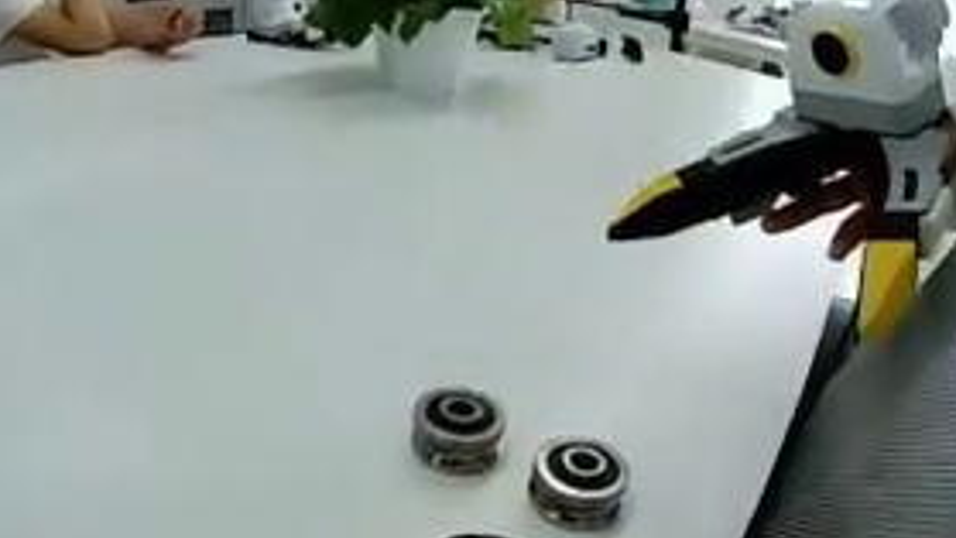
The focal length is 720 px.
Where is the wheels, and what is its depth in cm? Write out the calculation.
Location: (460, 430)
Edges: (412, 431), (501, 431)
Apparent size = 501 − 412 = 89 px
Real size ≈ 3.9 cm
Depth = focal length × real size ÷ apparent size = 720 × 3.9 ÷ 89 = 31.6 cm
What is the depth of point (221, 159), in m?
0.66
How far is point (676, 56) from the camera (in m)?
1.84
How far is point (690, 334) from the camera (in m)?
0.45
